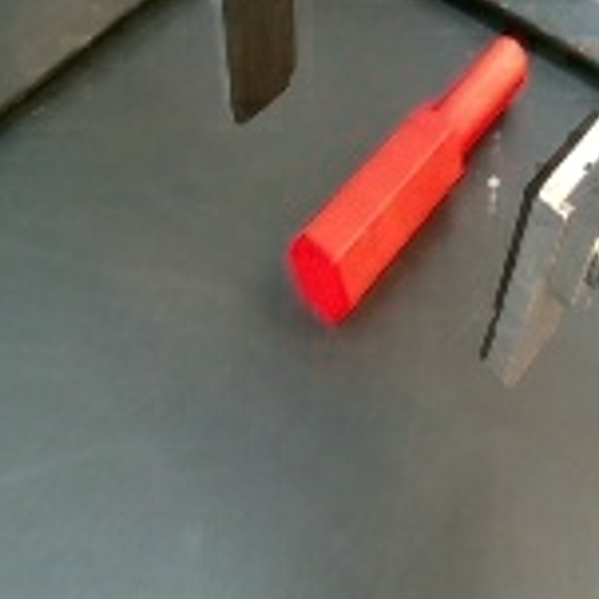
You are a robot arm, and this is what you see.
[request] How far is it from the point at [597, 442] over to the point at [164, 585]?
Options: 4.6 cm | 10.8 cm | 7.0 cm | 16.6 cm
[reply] 10.8 cm
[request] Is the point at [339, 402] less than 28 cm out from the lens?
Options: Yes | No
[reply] Yes
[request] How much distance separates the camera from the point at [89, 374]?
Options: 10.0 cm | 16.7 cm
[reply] 16.7 cm
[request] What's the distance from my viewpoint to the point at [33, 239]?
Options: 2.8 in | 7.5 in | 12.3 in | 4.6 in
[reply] 7.5 in
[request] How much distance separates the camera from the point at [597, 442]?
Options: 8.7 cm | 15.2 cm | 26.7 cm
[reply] 15.2 cm
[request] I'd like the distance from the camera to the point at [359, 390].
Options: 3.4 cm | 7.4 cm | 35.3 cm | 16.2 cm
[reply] 16.2 cm
